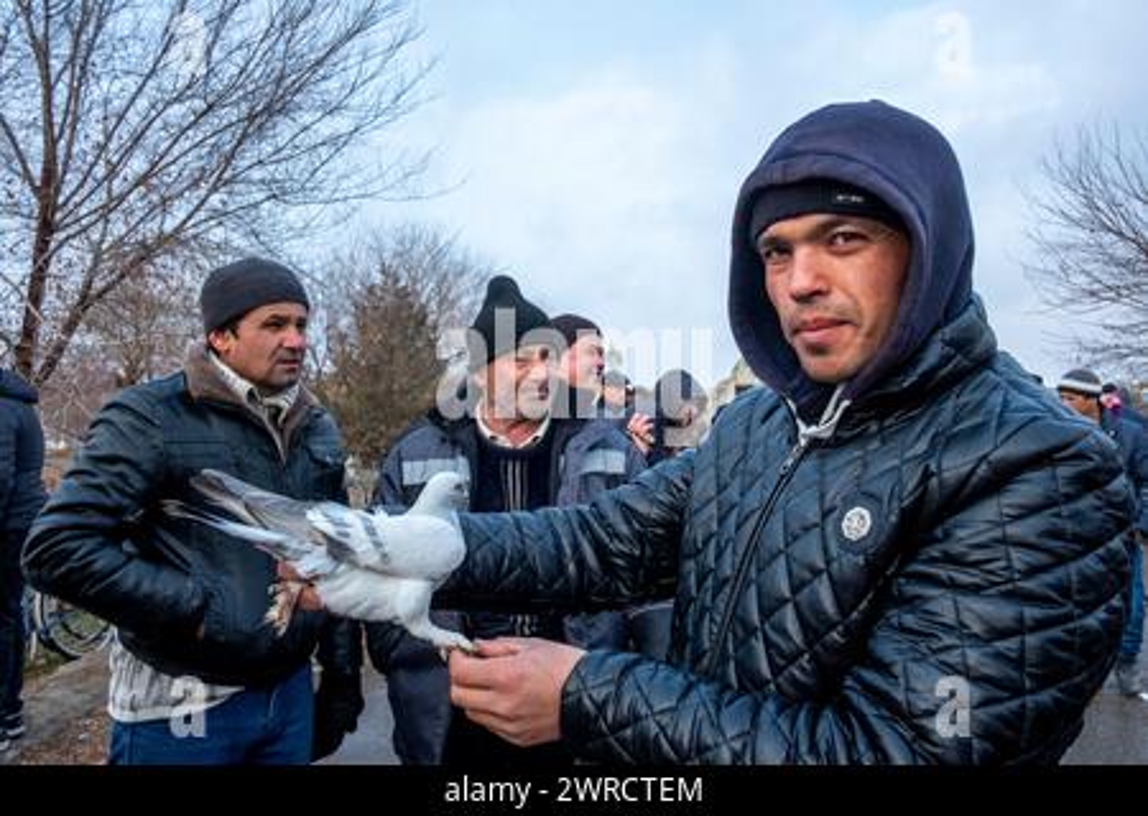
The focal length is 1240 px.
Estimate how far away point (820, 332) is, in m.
1.260
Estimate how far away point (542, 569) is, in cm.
146.2
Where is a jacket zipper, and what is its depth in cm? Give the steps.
Pixel: (753, 549)
Edges: (702, 674), (799, 437)
Span in pixels = sqrt((799 - 702)**2 + (674 - 437)**2) = 256 px
True span ~ 26.6 cm
Distance from the camera = focal length * true span / span in pixels = 1240 * 26.6 / 256 = 128.8 cm
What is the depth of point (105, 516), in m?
2.020
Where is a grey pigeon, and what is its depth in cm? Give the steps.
Pixel: (348, 549)
Edges: (164, 503), (447, 575)
Span in pixels = sqrt((447 - 164)**2 + (575 - 503)**2) = 292 px
True span ~ 30.1 cm
Distance from the camera = focal length * true span / span in pixels = 1240 * 30.1 / 292 = 127.8 cm
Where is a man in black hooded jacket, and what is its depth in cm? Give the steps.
Pixel: (830, 508)
Edges: (669, 761), (960, 172)
Span in pixels = sqrt((960 - 669)**2 + (761 - 172)**2) = 657 px
True span ~ 63.9 cm
Distance from the camera = focal length * true span / span in pixels = 1240 * 63.9 / 657 = 120.6 cm
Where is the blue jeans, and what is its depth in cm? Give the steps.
Pixel: (228, 730)
Edges: (110, 753), (312, 715)
Span in pixels = sqrt((312 - 110)**2 + (753 - 715)**2) = 206 px
True span ~ 35.5 cm
Distance from the camera = focal length * true span / span in pixels = 1240 * 35.5 / 206 = 213.7 cm
